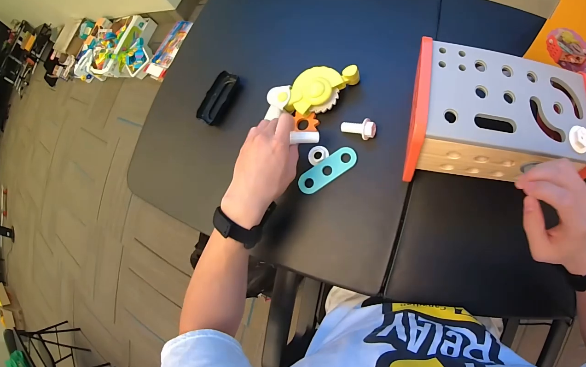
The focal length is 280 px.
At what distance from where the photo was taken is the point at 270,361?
0.47 metres

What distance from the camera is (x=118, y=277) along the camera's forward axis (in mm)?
1558

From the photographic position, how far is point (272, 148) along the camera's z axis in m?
0.36

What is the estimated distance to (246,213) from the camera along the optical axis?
35.7 centimetres

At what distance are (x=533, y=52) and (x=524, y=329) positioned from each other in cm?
115.0

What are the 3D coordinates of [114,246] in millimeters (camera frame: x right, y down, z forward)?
(-1221, 463, 1614)

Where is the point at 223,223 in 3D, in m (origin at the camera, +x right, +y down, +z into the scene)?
(-0.091, 0.053, 0.357)

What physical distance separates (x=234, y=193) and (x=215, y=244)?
2.89 inches

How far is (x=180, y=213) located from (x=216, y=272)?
24.3 centimetres

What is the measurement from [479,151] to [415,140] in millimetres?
78

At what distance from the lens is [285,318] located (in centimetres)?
48.6

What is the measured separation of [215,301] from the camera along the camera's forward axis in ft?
1.17

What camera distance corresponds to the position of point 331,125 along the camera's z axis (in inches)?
18.10

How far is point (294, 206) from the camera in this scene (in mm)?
463

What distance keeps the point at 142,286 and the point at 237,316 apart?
1.50 metres

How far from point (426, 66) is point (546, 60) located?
0.967ft

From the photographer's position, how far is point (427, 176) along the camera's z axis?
0.40 meters

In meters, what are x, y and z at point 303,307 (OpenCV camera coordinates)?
(0.015, 0.313, 0.669)
